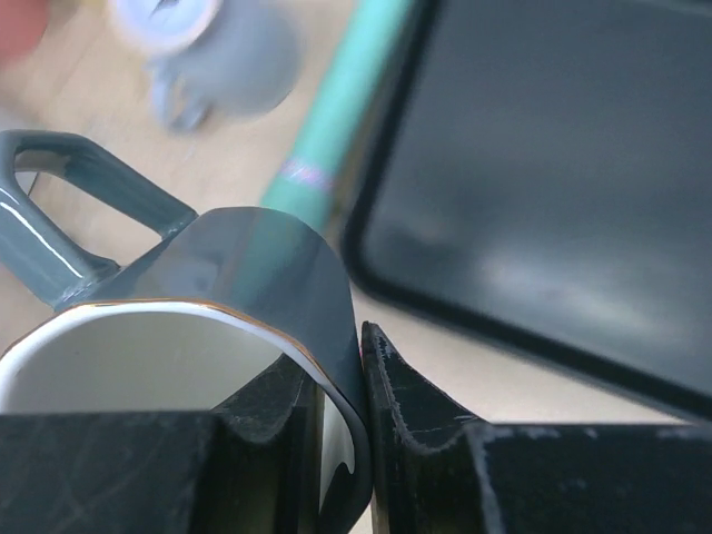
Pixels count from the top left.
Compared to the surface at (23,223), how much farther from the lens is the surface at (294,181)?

7.6 inches

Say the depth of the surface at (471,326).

11.8 inches

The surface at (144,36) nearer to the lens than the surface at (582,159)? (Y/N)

Y

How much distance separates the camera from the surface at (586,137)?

11.5 inches

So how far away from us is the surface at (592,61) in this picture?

11.4 inches

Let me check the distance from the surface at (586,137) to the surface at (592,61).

1.8 inches

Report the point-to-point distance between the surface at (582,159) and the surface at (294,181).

6.9 inches

